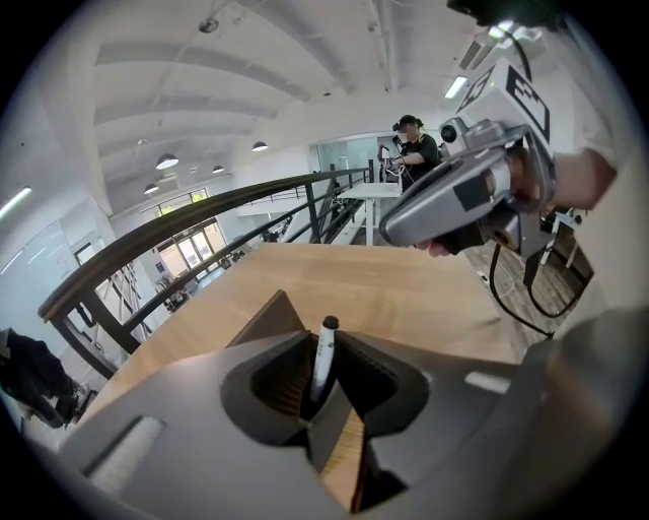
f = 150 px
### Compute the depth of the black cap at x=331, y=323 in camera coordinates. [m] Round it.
0.10 metres

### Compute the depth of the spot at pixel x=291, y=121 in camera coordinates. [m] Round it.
4.04 metres

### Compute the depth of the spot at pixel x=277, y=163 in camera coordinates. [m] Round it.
5.03 metres

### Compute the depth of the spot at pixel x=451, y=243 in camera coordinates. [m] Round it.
0.12 metres

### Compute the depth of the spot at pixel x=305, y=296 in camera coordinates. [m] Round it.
0.35 metres

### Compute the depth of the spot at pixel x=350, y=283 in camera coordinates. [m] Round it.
0.36 metres

